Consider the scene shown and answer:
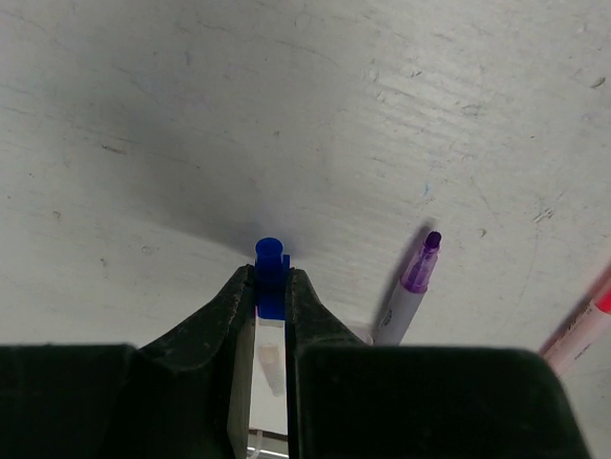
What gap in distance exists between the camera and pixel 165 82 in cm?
11.5

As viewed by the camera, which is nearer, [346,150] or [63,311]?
[346,150]

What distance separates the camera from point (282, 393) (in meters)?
0.225

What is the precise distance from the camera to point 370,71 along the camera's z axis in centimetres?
11.2

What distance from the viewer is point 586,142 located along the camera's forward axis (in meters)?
0.123

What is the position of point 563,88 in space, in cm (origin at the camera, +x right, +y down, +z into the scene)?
(6.9, -3.8, 11.3)

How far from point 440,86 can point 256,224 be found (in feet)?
0.243

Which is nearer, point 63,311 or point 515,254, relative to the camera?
point 515,254

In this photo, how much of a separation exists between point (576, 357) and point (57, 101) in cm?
22.0

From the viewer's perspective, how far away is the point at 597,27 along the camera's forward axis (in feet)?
0.339

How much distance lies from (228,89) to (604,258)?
0.473 ft

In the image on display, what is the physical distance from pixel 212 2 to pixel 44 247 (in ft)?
0.390

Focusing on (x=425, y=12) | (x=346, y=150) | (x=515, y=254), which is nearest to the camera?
(x=425, y=12)

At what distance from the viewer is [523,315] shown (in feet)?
0.574

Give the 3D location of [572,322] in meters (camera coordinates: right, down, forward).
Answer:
(0.111, 0.039, 0.174)

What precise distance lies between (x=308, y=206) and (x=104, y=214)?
75 mm

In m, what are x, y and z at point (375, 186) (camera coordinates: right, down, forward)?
(0.023, -0.014, 0.136)

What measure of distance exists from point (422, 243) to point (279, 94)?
7.3 centimetres

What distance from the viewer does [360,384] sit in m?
0.032

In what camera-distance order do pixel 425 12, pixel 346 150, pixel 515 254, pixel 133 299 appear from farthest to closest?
1. pixel 133 299
2. pixel 515 254
3. pixel 346 150
4. pixel 425 12

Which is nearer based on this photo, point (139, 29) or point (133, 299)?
point (139, 29)

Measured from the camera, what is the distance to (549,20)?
102mm

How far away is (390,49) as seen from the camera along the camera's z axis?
0.108m
